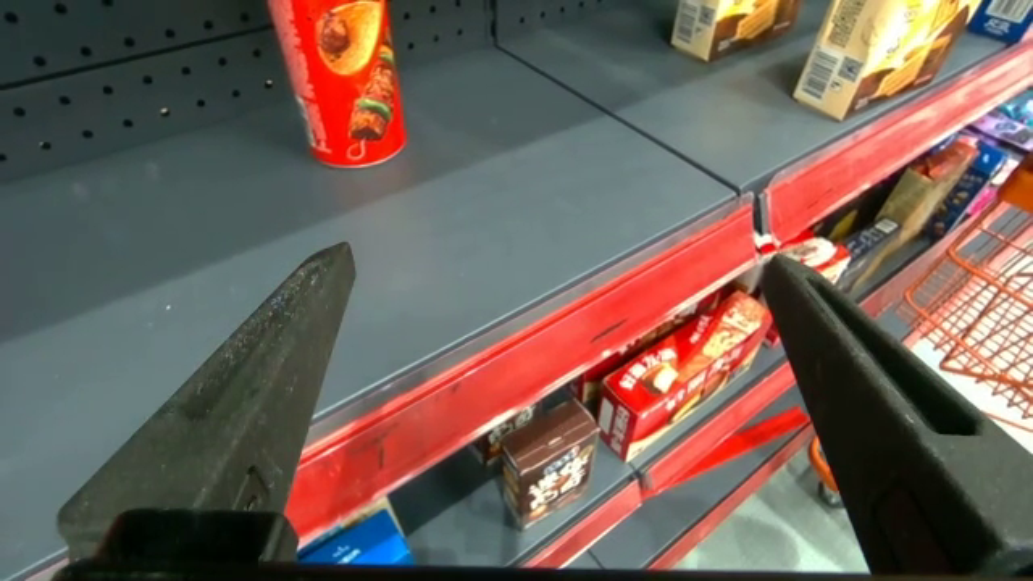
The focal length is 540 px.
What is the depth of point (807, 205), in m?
0.36
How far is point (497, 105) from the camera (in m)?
0.41
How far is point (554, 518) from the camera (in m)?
0.60
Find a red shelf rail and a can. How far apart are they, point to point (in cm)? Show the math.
Red shelf rail: at (823, 183), depth ≈ 36.1 cm
Can: at (331, 31), depth ≈ 28.6 cm
Offset in the image plane ≈ 31.7 cm
Depth offset = 36.1 − 28.6 = 7.5 cm
Total distance = √(offset in the image plane² + depth offset²) = √(31.7² + 7.5²) = 32.6 cm
